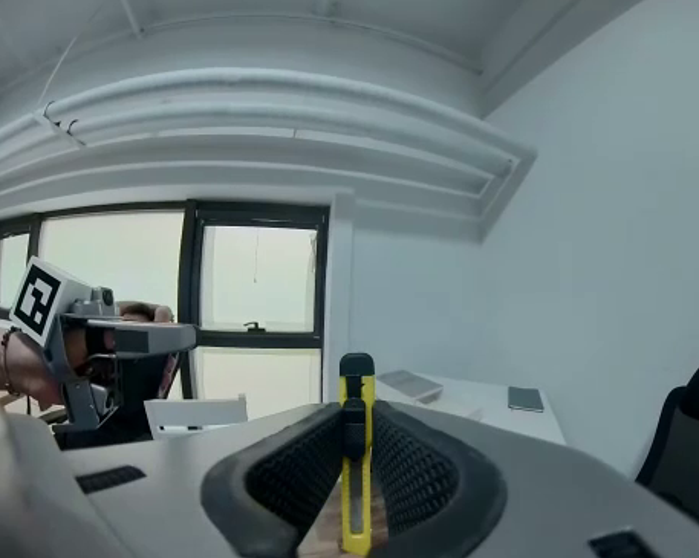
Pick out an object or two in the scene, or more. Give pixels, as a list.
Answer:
- yellow utility knife (358, 511)

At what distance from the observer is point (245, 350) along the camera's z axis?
144.5 cm

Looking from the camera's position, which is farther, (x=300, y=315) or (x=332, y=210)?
(x=300, y=315)

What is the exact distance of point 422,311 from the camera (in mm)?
1385

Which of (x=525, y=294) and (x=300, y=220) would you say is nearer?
(x=525, y=294)

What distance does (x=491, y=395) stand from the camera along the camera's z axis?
35.28 inches

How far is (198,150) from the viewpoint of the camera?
3.677 feet

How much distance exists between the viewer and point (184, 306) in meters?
1.295

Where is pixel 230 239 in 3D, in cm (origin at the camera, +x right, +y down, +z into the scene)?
(-78.5, -26.3, 143.5)

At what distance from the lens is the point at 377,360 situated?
1309 millimetres

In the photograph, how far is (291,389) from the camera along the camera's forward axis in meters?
1.484

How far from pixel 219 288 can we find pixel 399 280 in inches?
45.74

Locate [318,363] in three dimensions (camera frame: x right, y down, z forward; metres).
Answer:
(-0.215, 0.579, 1.534)

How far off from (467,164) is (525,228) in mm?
520

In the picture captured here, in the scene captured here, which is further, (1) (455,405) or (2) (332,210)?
(2) (332,210)

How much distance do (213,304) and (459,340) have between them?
1.659 metres

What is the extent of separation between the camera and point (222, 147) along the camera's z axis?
1154mm

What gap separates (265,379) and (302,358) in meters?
0.296
